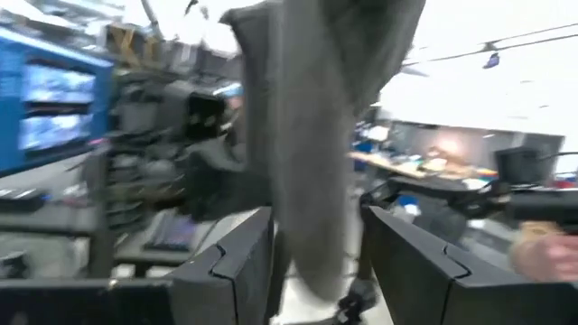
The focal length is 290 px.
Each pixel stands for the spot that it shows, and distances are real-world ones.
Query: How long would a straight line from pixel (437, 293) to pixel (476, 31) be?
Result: 5.25 m
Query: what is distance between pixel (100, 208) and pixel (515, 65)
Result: 5.10 m
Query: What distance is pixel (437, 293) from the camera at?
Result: 0.06 m
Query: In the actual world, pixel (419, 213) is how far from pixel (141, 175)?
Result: 3.23 m
